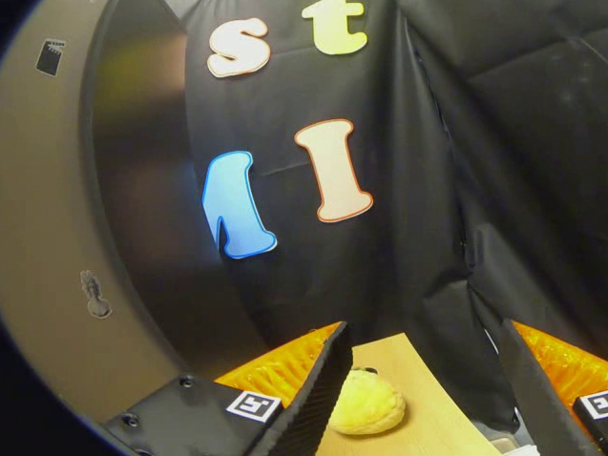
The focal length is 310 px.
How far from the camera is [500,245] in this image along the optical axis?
73.7cm

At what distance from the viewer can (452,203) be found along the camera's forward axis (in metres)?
0.835

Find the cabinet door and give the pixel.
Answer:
(136, 212)

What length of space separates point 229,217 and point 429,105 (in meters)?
0.682

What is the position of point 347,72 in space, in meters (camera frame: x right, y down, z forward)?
(0.098, -0.532, 0.826)

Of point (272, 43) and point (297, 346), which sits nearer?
point (297, 346)

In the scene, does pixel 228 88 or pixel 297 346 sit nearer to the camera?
pixel 297 346

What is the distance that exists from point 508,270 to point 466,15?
783mm

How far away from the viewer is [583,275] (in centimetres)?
40.9

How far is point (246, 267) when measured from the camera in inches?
34.57

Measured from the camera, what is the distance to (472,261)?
0.836 m

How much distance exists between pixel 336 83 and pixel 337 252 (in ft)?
1.887

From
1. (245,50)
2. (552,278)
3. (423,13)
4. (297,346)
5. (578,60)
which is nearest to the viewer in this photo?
(297,346)

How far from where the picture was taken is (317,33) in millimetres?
798

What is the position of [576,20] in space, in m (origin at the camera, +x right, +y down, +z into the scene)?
(0.338, -0.336, 0.198)

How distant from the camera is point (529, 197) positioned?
51.6 centimetres

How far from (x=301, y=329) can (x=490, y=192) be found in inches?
28.69

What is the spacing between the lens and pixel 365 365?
750mm
